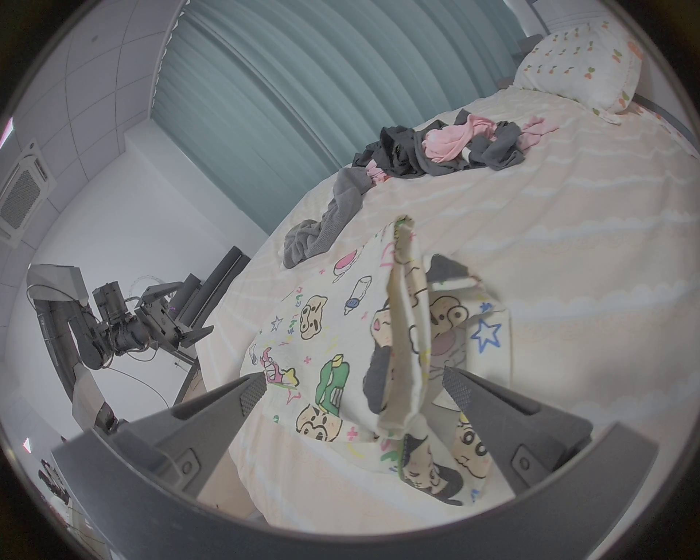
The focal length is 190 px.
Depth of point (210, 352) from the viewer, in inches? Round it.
around 21 in
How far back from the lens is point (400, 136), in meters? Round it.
around 0.35 m
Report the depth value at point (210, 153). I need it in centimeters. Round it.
around 163 cm
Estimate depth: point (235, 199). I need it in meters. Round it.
around 2.16 m
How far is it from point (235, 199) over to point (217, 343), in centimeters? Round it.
around 234 cm
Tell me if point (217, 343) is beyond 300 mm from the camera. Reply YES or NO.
YES
